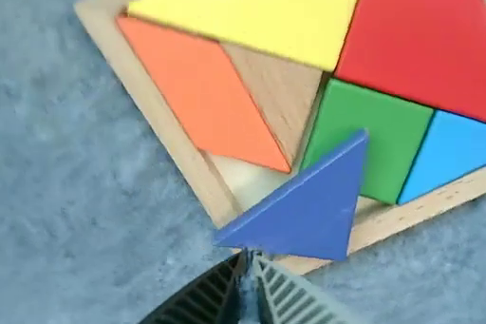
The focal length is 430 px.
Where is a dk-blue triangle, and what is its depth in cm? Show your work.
Pixel: (306, 219)
Endpoints: (287, 182), (342, 259)
Size in pixels = √((342 - 287)² + (259 - 182)²) = 95 px
Physical size ≈ 3.4 cm
Distance from the camera = focal length · physical size / size in pixels = 430 · 3.4 / 95 = 15.4 cm
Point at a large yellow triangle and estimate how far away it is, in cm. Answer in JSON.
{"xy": [293, 15], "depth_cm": 13.1}
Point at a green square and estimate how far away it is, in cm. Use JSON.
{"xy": [394, 122], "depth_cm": 14.0}
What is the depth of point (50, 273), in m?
0.177
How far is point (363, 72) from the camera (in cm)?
13.5
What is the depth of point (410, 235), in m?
0.164
